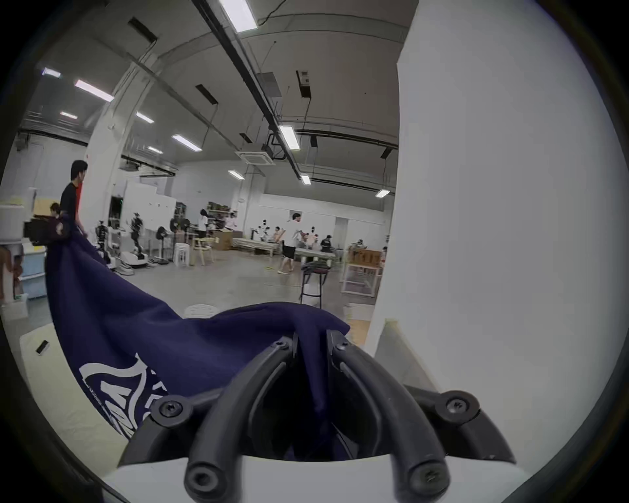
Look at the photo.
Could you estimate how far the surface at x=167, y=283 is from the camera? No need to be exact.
105 in
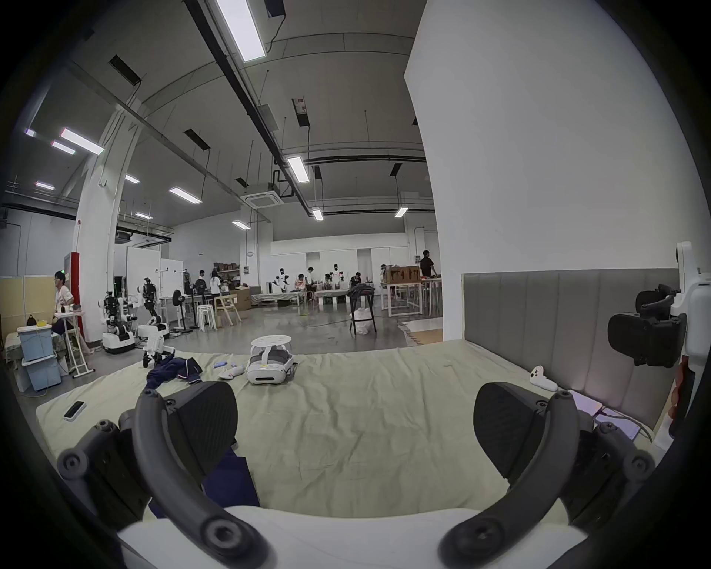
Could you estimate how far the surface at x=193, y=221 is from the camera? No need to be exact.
283 in
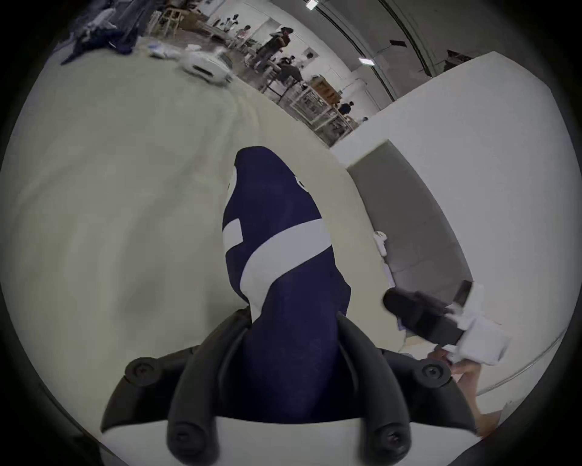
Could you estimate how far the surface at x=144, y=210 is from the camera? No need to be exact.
6 in
